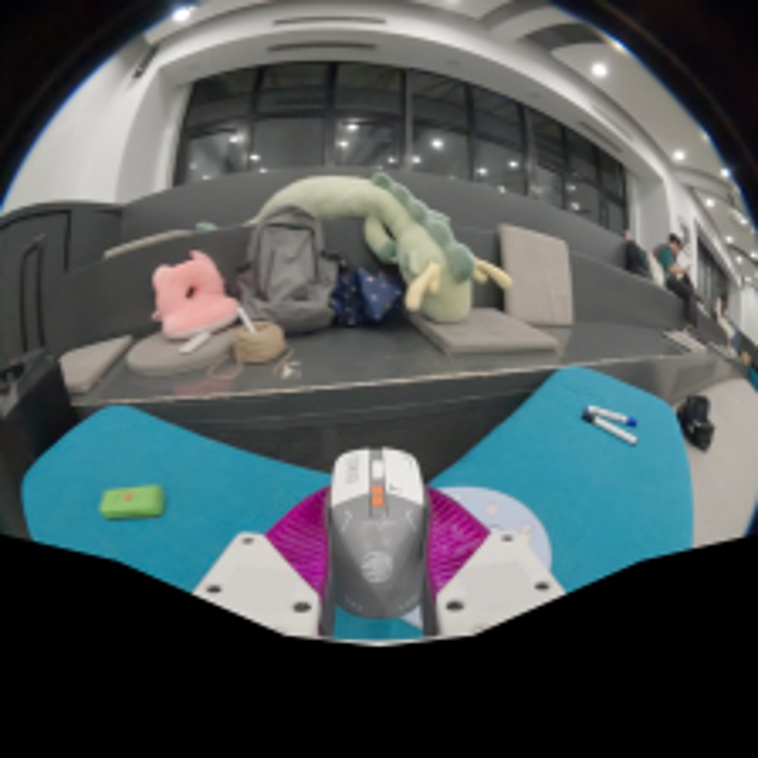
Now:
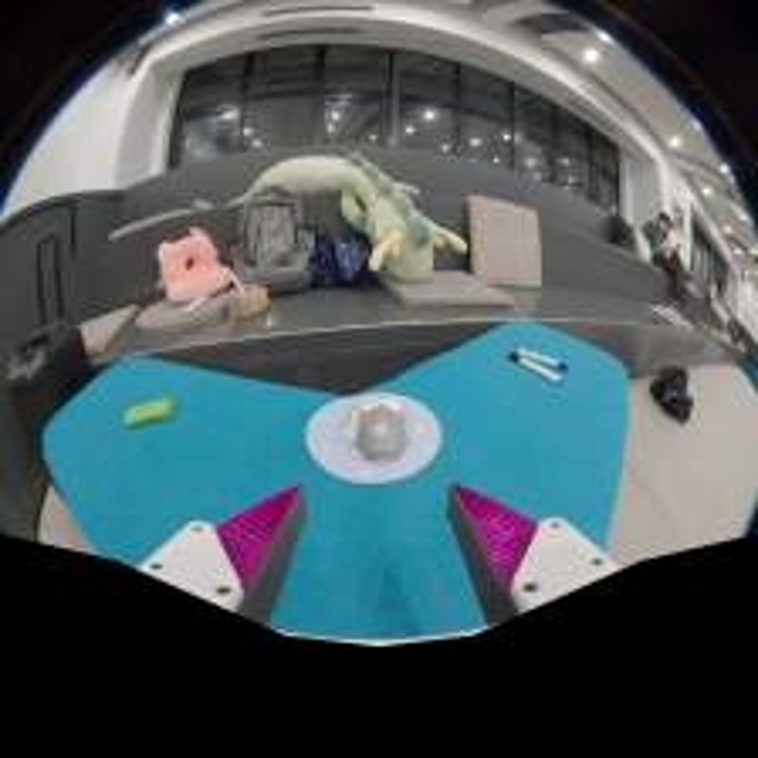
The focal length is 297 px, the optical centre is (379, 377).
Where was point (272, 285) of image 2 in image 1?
[287, 324]
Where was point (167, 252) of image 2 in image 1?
[165, 277]
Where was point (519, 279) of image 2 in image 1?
[552, 315]
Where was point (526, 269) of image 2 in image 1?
[558, 304]
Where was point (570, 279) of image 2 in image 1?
[596, 312]
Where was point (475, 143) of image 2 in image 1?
[489, 171]
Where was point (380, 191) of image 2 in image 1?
[412, 216]
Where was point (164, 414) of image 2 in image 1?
[150, 510]
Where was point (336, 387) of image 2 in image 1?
hidden
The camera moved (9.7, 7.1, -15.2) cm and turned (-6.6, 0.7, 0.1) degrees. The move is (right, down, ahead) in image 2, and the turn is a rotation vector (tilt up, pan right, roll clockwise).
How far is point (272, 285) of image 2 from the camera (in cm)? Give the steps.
Same point in image 1: (287, 324)
Lens distortion: too large to triangulate
Depth ≈ 101.5 cm
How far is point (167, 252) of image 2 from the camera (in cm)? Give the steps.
Same point in image 1: (165, 277)
Lens distortion: too large to triangulate
Depth ≈ 86.5 cm
